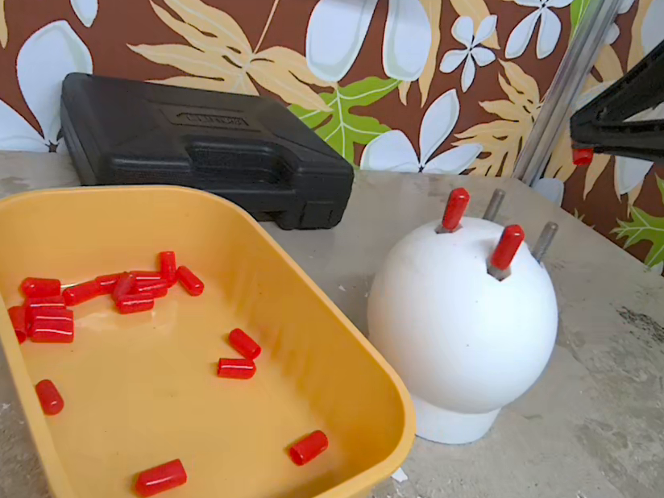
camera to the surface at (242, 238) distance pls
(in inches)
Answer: 14.6 inches.
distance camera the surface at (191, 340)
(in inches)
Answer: 13.7 inches.
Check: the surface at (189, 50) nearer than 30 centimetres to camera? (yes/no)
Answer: No.
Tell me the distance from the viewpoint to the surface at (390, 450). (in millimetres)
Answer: 244 millimetres.
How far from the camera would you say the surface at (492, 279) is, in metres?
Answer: 0.300 metres.
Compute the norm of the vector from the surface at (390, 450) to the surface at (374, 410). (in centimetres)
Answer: 3.3 centimetres.
